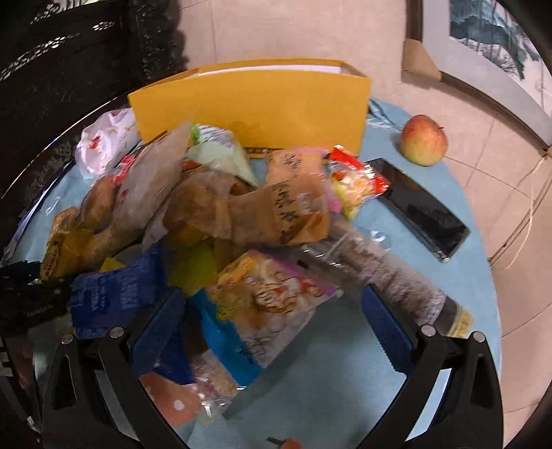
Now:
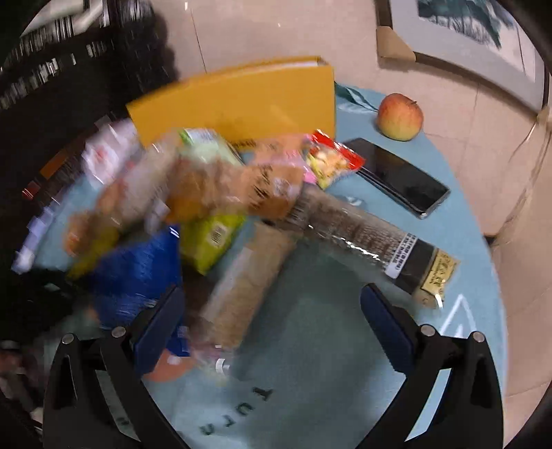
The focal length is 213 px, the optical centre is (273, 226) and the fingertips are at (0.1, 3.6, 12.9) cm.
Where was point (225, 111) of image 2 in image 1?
[242, 110]
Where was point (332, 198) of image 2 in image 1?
[358, 231]
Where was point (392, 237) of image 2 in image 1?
[424, 292]
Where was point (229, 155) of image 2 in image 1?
[244, 164]
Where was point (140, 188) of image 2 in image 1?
[137, 191]
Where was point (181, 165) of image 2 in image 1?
[188, 170]
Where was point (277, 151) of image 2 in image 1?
[298, 167]
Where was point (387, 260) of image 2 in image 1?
[419, 316]
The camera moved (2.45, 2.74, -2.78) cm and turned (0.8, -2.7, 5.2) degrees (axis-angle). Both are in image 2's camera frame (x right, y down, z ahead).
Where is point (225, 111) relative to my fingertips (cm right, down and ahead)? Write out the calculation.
Same point in image 1: (242, 110)
Lens distortion: too large to triangulate
Estimated depth ≈ 25.0 cm
Right of the camera ≈ -6.4 cm
Down from the camera ≈ -15.4 cm
Offset = (right, down, depth) − fingertips = (-6.4, -15.4, 25.0) − (0.1, 3.6, 12.9) = (-6.5, -19.0, 12.1) cm
Between the fingers? no
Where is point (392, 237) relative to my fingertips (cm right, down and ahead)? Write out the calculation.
Same point in image 1: (424, 292)
Lens distortion: too large to triangulate
Estimated depth ≈ 13.2 cm
Right of the camera ≈ 8.3 cm
Down from the camera ≈ 0.8 cm
Offset = (right, down, depth) − fingertips = (8.3, 0.8, 13.2) − (0.1, 3.6, 12.9) = (8.2, -2.8, 0.3) cm
Between the fingers? no
